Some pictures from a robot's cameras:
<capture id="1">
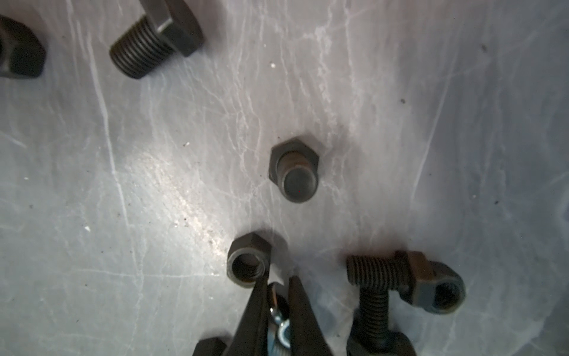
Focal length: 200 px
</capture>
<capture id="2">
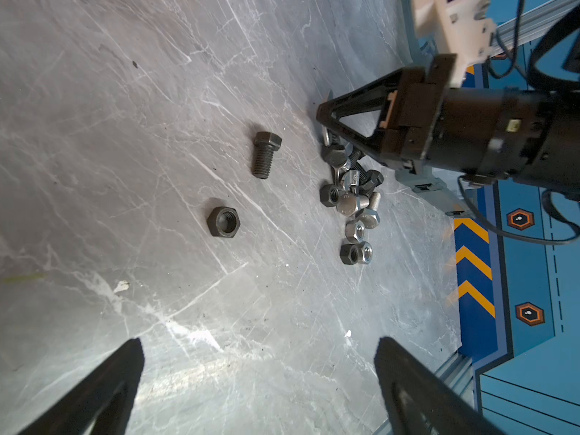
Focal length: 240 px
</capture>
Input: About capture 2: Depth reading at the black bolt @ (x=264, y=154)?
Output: The z-distance from the camera to the black bolt @ (x=264, y=154) is 198 millimetres.
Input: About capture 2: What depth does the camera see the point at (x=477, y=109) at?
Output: The point at (x=477, y=109) has a depth from the camera of 185 millimetres.
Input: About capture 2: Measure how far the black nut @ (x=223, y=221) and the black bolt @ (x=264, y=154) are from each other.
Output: Straight-line distance, the black nut @ (x=223, y=221) to the black bolt @ (x=264, y=154): 62 millimetres.
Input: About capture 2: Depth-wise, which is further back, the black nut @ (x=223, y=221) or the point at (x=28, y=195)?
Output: Comparing how far the black nut @ (x=223, y=221) and the point at (x=28, y=195) are from the camera, the farther is the black nut @ (x=223, y=221).
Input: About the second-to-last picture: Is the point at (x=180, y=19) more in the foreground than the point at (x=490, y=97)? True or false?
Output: True.
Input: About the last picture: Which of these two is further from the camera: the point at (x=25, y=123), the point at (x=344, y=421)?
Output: Given the point at (x=25, y=123) and the point at (x=344, y=421), the farther one from the lens is the point at (x=344, y=421).
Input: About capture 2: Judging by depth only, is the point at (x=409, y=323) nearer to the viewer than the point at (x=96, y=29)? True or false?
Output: False.
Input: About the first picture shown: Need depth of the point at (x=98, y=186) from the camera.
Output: The distance from the camera to the point at (x=98, y=186) comes out to 100 millimetres.
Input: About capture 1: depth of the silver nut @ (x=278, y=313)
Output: The depth at the silver nut @ (x=278, y=313) is 82 millimetres.
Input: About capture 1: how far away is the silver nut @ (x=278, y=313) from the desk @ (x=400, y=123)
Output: The silver nut @ (x=278, y=313) lies at a distance from the desk @ (x=400, y=123) of about 95 millimetres.
